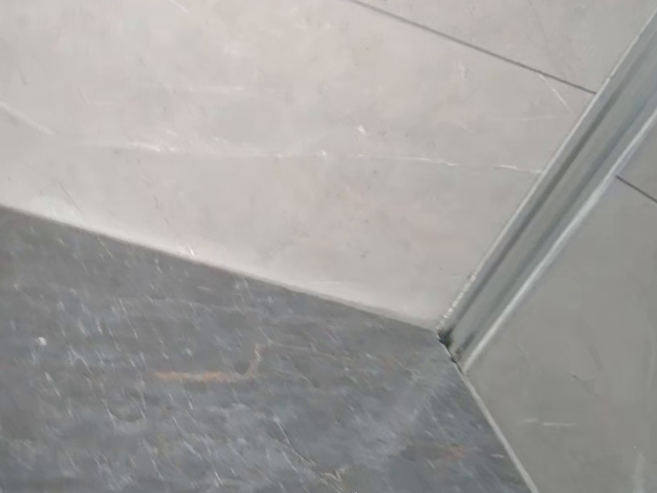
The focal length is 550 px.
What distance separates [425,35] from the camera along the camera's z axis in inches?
20.39

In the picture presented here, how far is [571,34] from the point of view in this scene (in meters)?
0.55

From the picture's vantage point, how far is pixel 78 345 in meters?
0.35

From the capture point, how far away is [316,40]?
494mm

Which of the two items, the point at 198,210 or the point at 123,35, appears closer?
the point at 123,35

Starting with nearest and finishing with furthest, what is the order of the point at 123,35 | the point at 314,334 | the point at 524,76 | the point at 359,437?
the point at 359,437 < the point at 123,35 < the point at 314,334 < the point at 524,76

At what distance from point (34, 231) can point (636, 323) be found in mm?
516

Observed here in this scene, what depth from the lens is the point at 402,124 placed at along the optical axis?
545mm

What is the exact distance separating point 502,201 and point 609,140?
0.299 feet

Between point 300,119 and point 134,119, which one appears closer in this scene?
point 134,119

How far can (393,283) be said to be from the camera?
62.0cm

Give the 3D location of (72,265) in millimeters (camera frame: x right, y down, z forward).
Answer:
(-215, 13, 431)

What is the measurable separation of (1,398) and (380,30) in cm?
39.8

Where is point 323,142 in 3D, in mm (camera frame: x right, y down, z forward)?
(-11, -84, 531)

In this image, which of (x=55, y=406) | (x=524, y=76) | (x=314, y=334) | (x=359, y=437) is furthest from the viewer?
(x=524, y=76)

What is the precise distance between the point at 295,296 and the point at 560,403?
25.5cm

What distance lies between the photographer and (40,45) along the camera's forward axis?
43.2 centimetres

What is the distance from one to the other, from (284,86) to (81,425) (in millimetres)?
320

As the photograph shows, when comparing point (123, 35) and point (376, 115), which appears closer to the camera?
point (123, 35)

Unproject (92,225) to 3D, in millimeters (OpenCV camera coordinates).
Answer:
(-226, -21, 501)

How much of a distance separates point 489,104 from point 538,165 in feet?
0.26

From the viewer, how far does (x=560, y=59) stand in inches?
21.97

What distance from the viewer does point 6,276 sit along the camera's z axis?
37.9 centimetres
